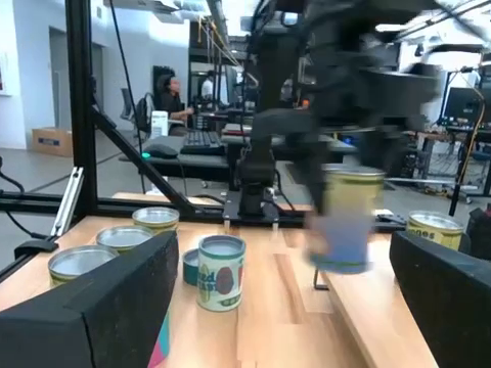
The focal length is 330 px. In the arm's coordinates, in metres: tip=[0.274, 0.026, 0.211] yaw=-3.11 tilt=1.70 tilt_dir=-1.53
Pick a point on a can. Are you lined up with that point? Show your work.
Can: pixel (348, 221)
Going straight down, the gripper lands: below the picture
Offset right in the picture: about 0.080 m
Offset up in the picture: about 0.192 m
Picture right, in the arm's axes = (cos(yaw), sin(yaw)) = (cos(-3.11), sin(-3.11)) = (-1.000, -0.032)
Picture up, in the arm's axes = (-sin(yaw), cos(yaw)) = (0.032, -1.000)
Move = offset right * picture right + offset up * picture up = 0.080 * (-1.000, -0.032) + 0.192 * (0.032, -1.000) = (-0.074, -0.195) m
Goal = tip + move = (0.274, 0.026) + (-0.074, -0.195) = (0.200, -0.169) m
Length of the move = sqrt((-0.074)^2 + (-0.195)^2) = 0.209 m
Lined up (within 0.02 m)? 0.209 >= 0.02, so no
